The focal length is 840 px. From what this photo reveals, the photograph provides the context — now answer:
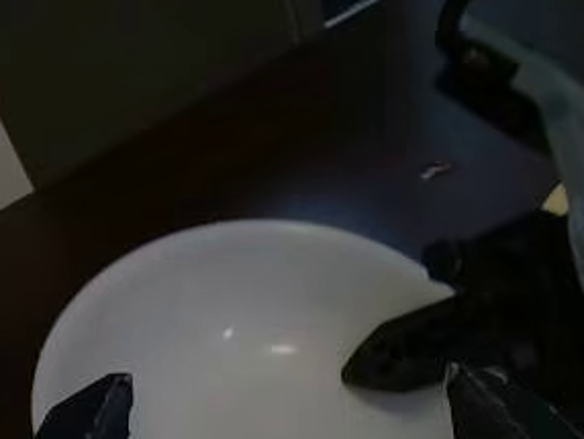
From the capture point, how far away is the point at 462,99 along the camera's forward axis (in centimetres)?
29.3

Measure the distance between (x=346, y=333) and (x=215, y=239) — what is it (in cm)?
6.8

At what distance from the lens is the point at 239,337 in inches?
14.00

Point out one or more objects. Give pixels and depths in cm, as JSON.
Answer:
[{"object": "plate", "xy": [256, 417], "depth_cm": 33.3}]

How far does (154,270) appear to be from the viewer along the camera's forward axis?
1.144 ft

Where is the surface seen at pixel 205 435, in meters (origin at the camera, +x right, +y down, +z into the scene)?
(-0.035, 0.087, 0.328)

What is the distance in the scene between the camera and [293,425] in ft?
1.074

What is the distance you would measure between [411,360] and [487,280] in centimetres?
4.6

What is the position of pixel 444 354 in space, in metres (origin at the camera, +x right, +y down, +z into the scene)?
(0.053, 0.048, 0.298)

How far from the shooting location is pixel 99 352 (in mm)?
328

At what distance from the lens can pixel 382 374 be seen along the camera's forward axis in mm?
314

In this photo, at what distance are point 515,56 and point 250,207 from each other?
0.871 ft

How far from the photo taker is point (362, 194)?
19.88 inches

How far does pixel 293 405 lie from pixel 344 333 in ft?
0.121

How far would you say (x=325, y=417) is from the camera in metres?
0.326
